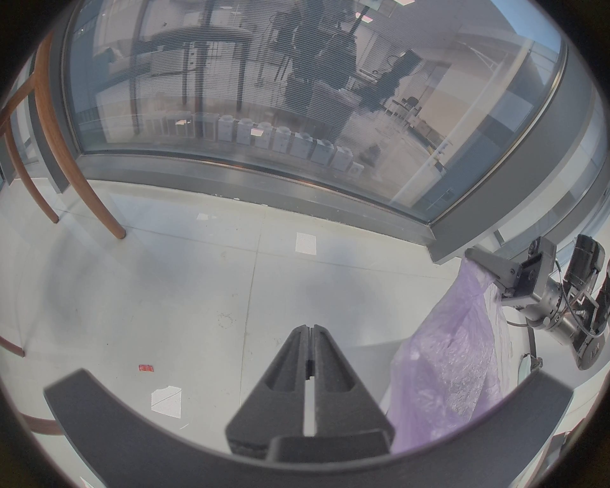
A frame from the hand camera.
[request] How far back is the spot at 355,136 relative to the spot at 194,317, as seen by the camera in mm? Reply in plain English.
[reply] I'd say 114 mm.
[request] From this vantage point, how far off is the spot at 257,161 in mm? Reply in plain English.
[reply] Maybe 411 mm.
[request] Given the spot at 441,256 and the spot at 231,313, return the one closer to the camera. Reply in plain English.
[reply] The spot at 231,313 sits closer.
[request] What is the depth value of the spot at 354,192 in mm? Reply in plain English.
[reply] Estimated at 497 mm.
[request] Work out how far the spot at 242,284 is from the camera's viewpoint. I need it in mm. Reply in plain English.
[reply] I'd estimate 302 mm.
